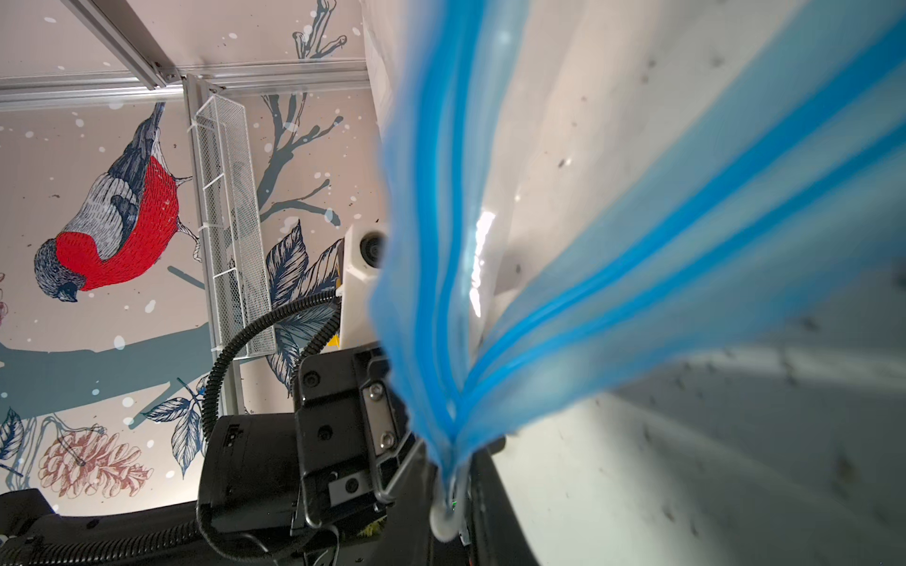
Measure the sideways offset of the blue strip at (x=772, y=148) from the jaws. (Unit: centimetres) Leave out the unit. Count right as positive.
4.5
